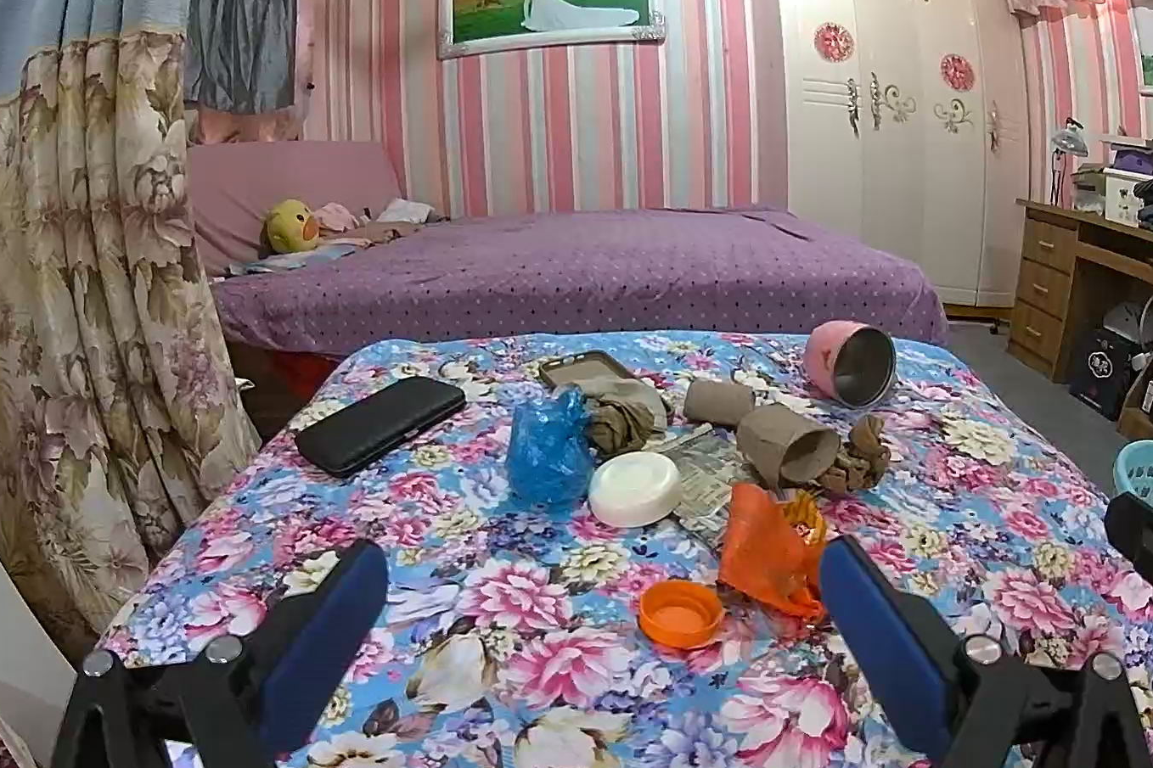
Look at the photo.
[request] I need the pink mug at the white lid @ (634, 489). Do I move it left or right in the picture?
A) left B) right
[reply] A
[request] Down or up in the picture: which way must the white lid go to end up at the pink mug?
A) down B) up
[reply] B
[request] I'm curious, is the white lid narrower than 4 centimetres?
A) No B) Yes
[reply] A
